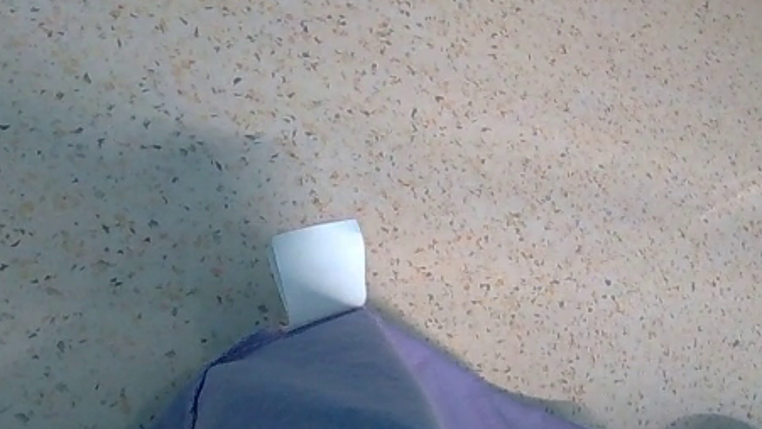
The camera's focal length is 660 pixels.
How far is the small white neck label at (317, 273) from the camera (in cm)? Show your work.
Actual size ≈ 3.0 cm
Edges: (275, 283), (365, 262)
Size in pixels = √((365 − 275)² + (283 − 262)²) = 92 px
Depth = focal length × actual size / size in pixels = 660 × 3.0 / 92 = 21.5 cm
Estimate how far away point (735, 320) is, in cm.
40.4
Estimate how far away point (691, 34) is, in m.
0.449
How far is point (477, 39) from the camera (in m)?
0.348
